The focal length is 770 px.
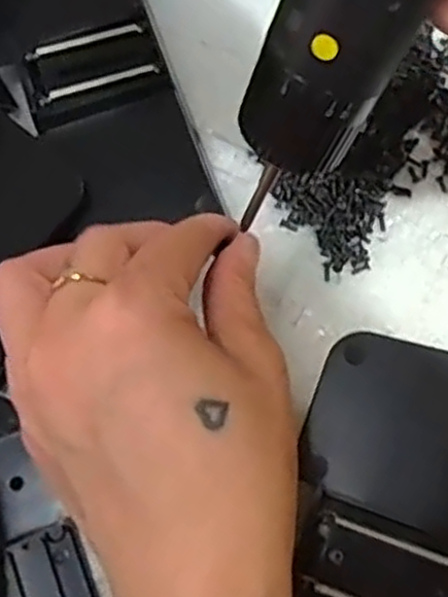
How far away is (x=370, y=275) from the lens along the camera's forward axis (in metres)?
0.313

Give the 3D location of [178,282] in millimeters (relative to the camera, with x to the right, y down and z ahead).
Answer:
(-12, -5, 212)

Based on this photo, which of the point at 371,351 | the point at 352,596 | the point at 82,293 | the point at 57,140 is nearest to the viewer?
the point at 82,293

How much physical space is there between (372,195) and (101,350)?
16.7 centimetres

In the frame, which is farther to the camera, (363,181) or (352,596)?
(363,181)

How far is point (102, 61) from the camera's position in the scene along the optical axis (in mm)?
325

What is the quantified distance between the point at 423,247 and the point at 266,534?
0.532 ft

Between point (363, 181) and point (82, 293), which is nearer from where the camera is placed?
point (82, 293)

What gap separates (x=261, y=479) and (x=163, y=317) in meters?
0.048

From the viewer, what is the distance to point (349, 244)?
0.316 meters

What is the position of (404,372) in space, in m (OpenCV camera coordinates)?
(0.067, 0.027, 0.282)

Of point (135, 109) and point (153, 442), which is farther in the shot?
point (135, 109)

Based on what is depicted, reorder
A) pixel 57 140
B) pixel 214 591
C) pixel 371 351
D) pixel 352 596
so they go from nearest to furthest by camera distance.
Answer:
pixel 214 591 < pixel 352 596 < pixel 371 351 < pixel 57 140

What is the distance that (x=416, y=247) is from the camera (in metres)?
0.315

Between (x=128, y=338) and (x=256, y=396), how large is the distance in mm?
38

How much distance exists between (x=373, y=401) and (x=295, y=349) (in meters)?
0.043

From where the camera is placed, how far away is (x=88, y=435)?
200mm

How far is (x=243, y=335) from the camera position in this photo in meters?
0.225

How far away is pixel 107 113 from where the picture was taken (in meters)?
0.322

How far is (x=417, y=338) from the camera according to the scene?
0.998ft

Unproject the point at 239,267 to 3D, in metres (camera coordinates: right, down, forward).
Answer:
(0.005, -0.010, 0.252)

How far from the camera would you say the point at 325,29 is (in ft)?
0.576

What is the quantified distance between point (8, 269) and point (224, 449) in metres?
0.092
